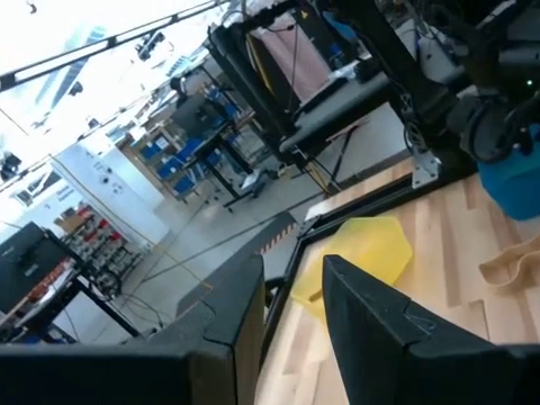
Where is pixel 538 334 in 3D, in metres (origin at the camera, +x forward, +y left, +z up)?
(0.367, -0.269, -0.133)

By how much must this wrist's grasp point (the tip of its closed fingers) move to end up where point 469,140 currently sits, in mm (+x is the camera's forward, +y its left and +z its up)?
(342, -238, 97)

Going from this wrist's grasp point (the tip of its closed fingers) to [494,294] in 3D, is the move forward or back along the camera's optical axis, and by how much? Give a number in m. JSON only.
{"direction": "forward", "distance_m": 0.325}

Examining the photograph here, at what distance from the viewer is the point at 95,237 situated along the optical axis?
4.82 meters

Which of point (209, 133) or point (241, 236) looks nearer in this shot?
point (241, 236)

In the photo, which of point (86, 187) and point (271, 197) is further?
point (86, 187)

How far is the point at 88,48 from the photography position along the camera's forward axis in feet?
13.68

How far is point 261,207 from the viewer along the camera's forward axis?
4.49 meters

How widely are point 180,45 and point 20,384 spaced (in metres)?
5.73

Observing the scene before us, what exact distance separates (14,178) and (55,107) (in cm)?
103.4

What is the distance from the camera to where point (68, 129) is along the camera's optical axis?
4.77 meters

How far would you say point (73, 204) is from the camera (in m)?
4.80

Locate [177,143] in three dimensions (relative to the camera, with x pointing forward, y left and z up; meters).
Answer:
(5.375, 1.380, 0.875)

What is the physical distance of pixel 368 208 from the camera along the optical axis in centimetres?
76.5

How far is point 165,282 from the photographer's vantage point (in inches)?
181.08

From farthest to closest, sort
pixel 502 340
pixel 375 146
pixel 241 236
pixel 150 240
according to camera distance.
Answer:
pixel 150 240, pixel 241 236, pixel 375 146, pixel 502 340

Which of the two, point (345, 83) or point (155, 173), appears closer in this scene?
point (345, 83)

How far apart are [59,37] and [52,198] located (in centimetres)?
198.0

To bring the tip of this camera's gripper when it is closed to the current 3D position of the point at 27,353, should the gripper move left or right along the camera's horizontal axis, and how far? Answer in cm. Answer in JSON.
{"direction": "left", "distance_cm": 3.1}

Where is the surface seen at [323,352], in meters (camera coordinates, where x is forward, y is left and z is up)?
(0.548, -0.080, -0.227)

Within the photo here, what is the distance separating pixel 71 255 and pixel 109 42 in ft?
8.95

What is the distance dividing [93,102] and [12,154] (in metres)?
1.21

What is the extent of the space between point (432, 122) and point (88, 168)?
16.889 feet

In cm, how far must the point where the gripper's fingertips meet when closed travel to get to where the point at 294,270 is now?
69.3

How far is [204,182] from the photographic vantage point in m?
5.77

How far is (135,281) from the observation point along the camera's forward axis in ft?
16.39

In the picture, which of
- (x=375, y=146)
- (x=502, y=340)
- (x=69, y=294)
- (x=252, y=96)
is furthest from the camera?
(x=375, y=146)
